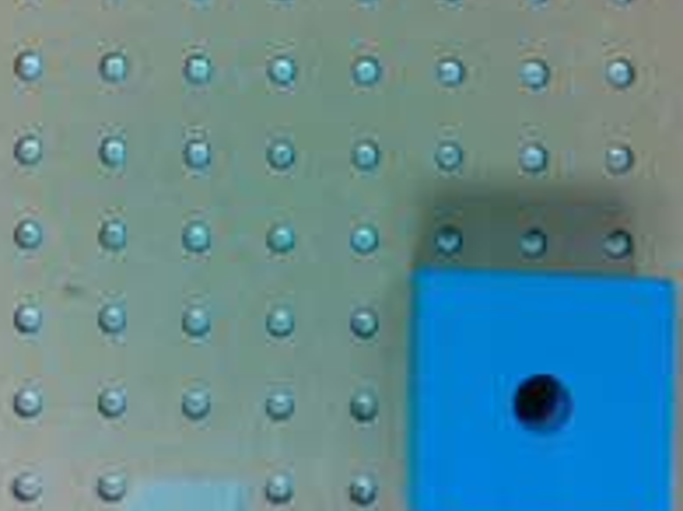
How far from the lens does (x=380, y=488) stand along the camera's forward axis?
0.327 metres

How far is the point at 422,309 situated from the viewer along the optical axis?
296 millimetres

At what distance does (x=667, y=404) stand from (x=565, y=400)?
0.088ft

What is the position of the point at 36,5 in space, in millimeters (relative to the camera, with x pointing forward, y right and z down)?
(317, -91, -75)

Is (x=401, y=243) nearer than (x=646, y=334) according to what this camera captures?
No

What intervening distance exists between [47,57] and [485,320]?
150 mm

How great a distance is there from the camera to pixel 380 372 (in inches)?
12.83

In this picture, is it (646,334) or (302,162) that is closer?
(646,334)

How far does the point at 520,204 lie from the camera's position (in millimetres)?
325

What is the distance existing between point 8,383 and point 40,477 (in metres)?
0.030

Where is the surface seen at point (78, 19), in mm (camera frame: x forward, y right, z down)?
(318, -78, -71)

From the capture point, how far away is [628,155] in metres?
0.327

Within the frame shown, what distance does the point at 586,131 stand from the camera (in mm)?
325

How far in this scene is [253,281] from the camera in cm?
32.3

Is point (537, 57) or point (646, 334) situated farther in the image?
point (537, 57)

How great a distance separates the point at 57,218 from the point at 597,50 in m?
0.169

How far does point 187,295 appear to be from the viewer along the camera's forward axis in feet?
1.058

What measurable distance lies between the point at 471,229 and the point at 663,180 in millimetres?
59

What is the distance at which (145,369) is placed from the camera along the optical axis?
323 mm

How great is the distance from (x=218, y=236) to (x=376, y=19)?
0.081 meters

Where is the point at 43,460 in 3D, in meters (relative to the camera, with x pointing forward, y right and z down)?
(0.322, -0.090, 0.062)
